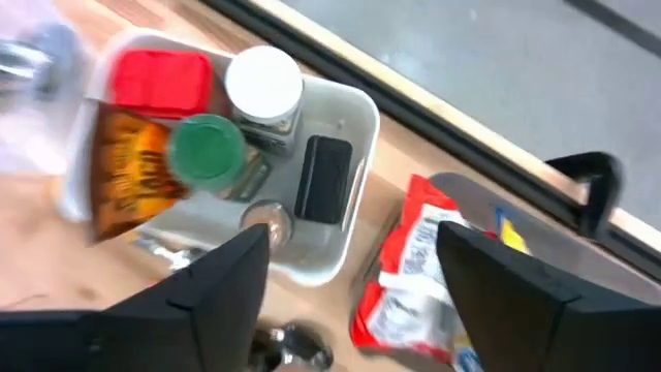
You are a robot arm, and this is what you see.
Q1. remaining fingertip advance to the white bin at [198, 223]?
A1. 17.2 cm from the fingertips.

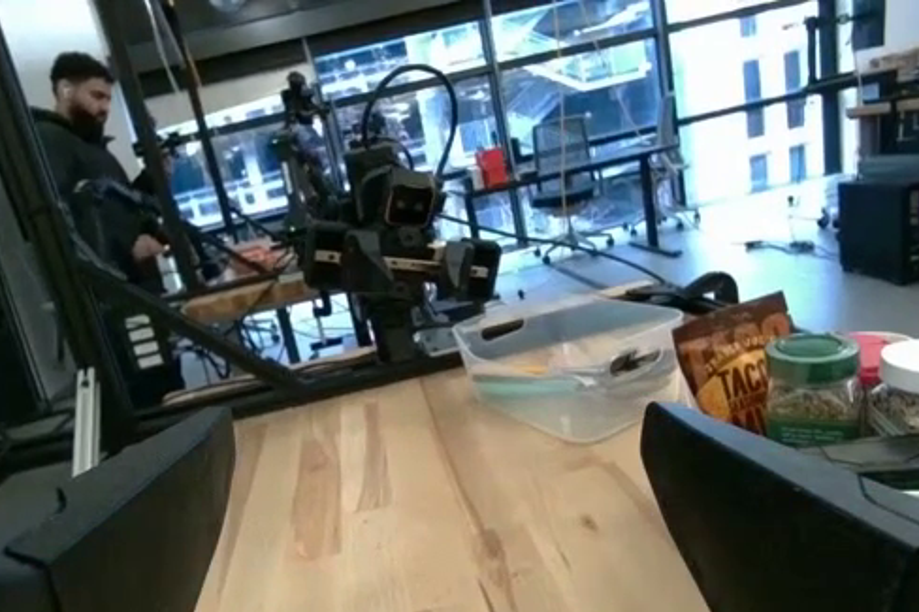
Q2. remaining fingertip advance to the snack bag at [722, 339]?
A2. 26.5 cm from the fingertips.

